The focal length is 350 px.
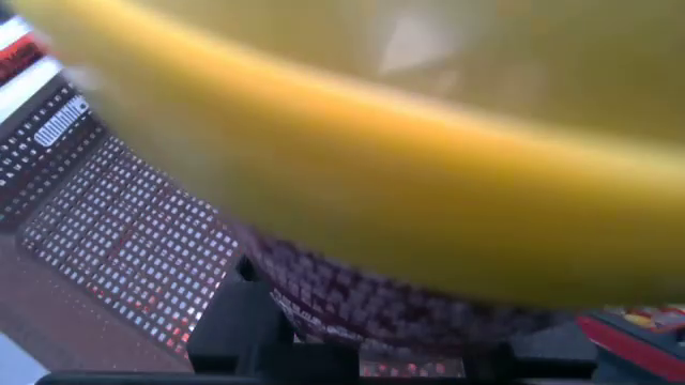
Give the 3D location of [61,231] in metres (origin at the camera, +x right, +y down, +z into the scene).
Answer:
(-0.298, 0.037, 0.373)

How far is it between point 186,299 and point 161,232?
8.0 cm

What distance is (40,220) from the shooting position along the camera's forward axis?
0.378 meters

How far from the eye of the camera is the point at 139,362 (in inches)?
11.72

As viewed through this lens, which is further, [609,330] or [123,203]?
[609,330]

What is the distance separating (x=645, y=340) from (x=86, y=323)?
0.781 metres

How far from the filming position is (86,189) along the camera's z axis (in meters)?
0.388

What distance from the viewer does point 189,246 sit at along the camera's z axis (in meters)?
0.361

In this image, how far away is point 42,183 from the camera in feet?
1.267

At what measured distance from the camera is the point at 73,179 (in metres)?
0.395

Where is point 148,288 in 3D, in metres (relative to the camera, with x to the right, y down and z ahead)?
(-0.188, 0.089, 0.342)

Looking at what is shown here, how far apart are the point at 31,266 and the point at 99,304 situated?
8.4cm

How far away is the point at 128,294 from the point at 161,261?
4.1 centimetres

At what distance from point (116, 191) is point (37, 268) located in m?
0.102

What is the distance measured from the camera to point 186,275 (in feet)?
1.138

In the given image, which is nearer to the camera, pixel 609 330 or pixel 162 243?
pixel 162 243

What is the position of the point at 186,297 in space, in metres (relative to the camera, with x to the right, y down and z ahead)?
(-0.148, 0.097, 0.338)

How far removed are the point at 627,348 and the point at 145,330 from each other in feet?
2.324

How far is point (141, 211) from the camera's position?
37.7 centimetres

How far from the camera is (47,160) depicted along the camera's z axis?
1.281 ft
